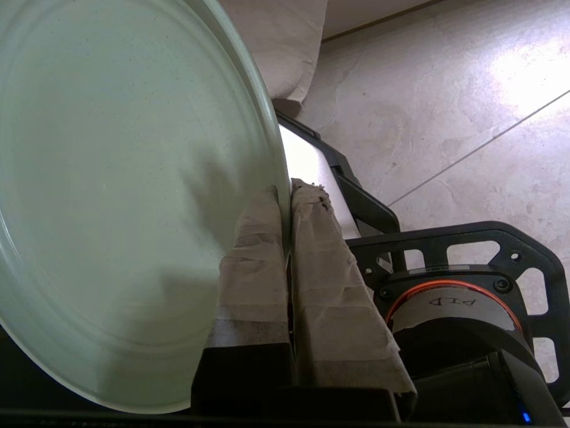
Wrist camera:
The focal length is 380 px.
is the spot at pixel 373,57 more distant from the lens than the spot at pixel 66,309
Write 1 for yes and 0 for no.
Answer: 1
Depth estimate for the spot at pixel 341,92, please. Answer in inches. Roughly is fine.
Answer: Around 29in
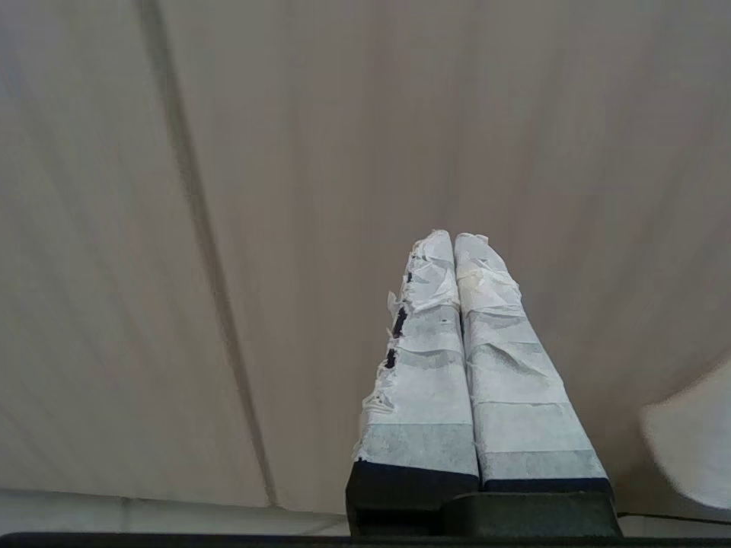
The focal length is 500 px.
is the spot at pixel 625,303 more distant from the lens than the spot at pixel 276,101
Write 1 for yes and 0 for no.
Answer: 1
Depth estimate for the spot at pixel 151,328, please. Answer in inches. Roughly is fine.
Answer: Around 18in
